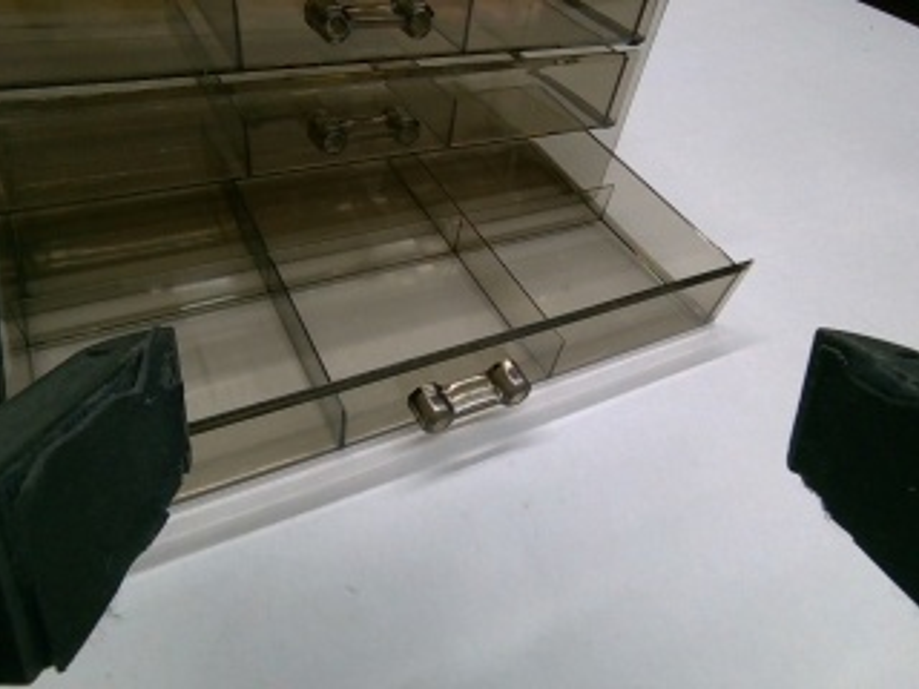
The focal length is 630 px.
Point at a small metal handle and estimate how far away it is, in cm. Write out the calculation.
Position in the image: (466, 394)
Opposite edges: (415, 414), (523, 374)
Span in pixels = sqrt((523 - 415)^2 + (414 - 374)^2) = 115 px
Physical span: about 3.4 cm
Distance from the camera = focal length * physical span / span in pixels = 630 * 3.4 / 115 = 18.6 cm
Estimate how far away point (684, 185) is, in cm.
30.7
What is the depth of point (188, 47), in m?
0.162
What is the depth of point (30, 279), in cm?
20.1
